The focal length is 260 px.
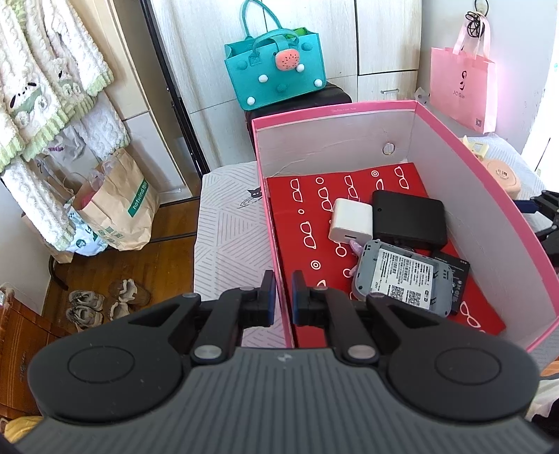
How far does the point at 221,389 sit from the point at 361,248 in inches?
8.69

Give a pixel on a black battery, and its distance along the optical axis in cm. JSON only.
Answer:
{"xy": [456, 275], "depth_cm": 21.8}

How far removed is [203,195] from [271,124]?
0.467 ft

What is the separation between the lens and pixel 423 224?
25.1 cm

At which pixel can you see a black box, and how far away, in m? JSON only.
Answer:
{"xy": [408, 217], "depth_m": 0.257}

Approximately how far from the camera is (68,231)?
0.633 metres

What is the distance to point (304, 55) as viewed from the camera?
66.6cm

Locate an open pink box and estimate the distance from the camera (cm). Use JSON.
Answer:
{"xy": [334, 109], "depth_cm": 26.4}

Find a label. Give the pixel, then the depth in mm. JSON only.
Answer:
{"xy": [401, 275], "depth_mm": 215}

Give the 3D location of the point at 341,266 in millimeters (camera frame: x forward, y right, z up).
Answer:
(243, 59, -38)

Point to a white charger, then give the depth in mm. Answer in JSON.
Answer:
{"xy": [350, 221], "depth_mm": 249}

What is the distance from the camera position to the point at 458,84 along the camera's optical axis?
677 millimetres

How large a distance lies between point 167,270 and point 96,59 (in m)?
0.919

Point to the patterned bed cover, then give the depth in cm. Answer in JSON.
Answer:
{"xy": [227, 227], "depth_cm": 30.8}

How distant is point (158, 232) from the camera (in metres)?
1.224

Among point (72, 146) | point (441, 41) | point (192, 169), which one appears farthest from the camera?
point (192, 169)

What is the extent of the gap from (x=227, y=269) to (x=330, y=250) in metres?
0.110

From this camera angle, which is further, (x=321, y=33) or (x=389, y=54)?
(x=389, y=54)

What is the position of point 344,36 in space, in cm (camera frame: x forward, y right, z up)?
(78.4, 24.9, 72.6)

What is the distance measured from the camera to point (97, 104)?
2.445ft

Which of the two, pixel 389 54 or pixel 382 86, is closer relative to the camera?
pixel 389 54

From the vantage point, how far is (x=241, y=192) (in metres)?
0.343

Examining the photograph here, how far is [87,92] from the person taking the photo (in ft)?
2.025
